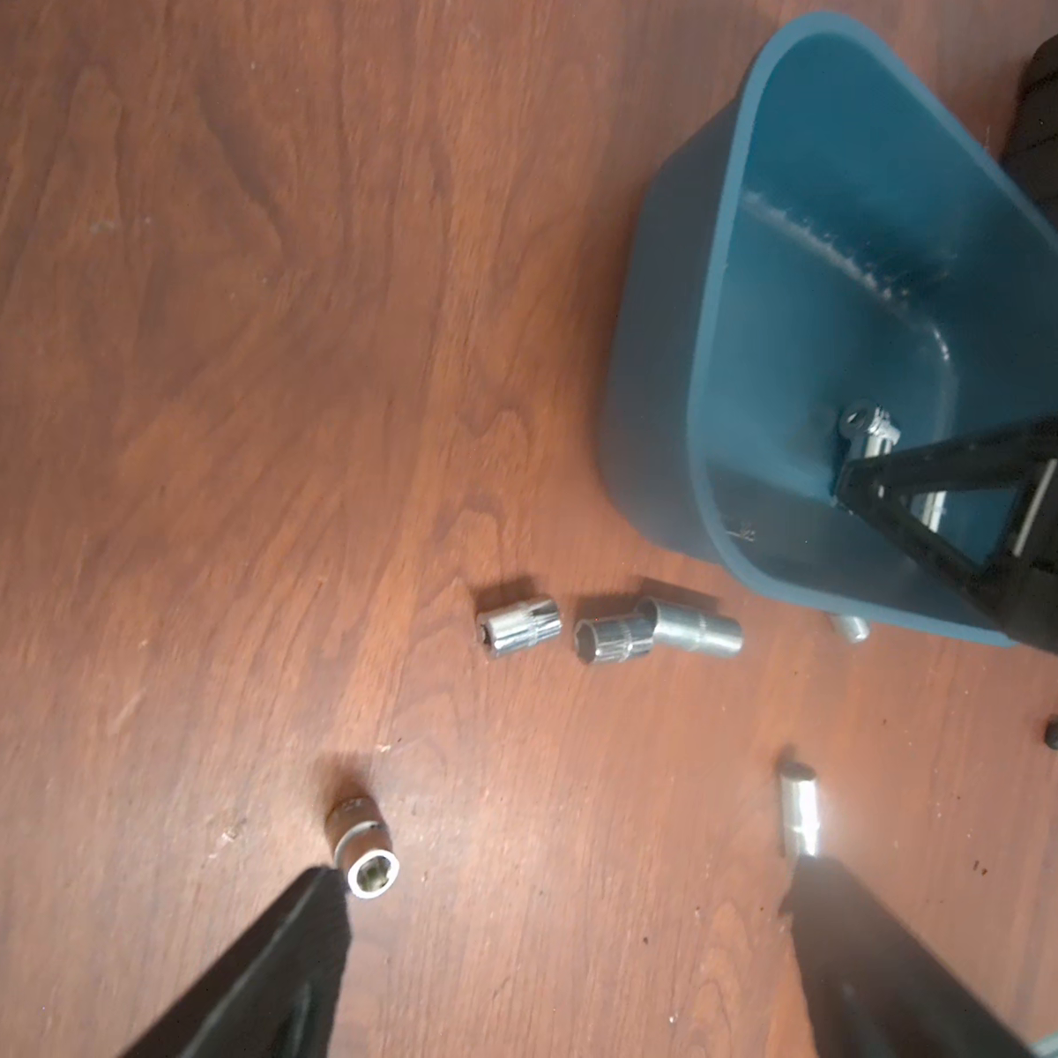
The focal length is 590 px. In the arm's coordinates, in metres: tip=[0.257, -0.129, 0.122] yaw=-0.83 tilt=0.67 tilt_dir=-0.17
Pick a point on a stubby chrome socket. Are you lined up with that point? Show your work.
Stubby chrome socket: pixel (526, 622)
Going straight down, the gripper lands at: (393, 678)
Gap right in the image ≈ 0.040 m
Gap up in the image ≈ 0.016 m
Image right, in the arm's axes = (cos(yaw), sin(yaw)) = (cos(-0.83), sin(-0.83)) = (0.675, -0.738)
Image up, in the arm's axes = (-sin(yaw), cos(yaw)) = (0.738, 0.675)
Move = gap right × image right + gap up × image up = 0.040 × (0.675, -0.738) + 0.016 × (0.738, 0.675) = (0.039, -0.019) m
Target = tip + move = (0.257, -0.129) + (0.039, -0.019) = (0.296, -0.148) m
Length of the move = √(0.039² + (-0.019)²) = 0.043 m
Lined up (within 0.02 m)? 0.043 ≥ 0.02, so no
